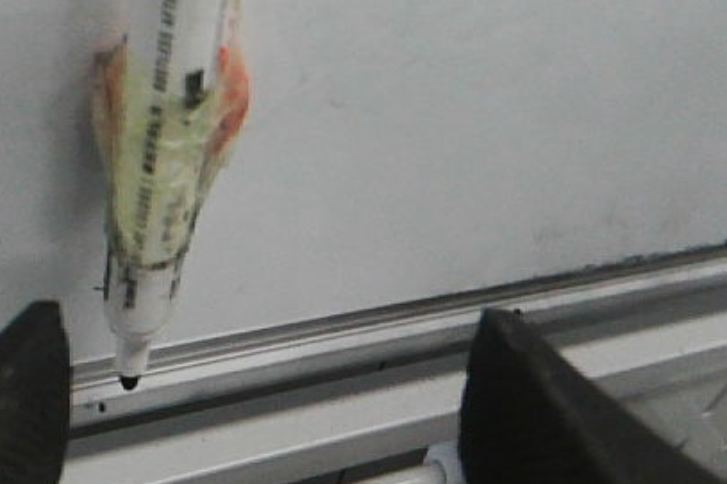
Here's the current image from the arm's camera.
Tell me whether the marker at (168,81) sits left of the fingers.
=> yep
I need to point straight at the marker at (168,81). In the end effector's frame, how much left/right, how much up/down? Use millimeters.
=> left 16 millimeters, then up 27 millimeters
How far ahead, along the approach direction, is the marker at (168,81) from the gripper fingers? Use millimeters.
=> 38 millimeters
